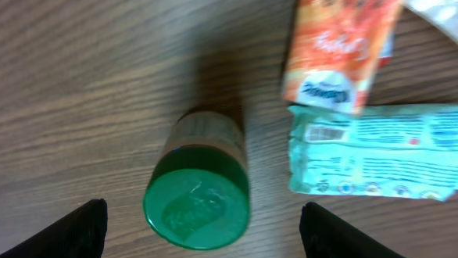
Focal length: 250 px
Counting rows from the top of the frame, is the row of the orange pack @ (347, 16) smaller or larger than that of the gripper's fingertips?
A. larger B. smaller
B

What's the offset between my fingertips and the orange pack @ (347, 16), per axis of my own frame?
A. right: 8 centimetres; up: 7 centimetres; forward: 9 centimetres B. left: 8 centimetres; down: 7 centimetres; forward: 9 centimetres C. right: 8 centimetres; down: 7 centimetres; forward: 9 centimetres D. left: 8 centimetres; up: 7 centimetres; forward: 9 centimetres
A

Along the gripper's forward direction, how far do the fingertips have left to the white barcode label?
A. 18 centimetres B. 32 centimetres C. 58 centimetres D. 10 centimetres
D

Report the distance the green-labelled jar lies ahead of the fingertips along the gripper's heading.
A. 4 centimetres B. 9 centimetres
A

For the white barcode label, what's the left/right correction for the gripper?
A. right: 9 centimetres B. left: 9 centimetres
A

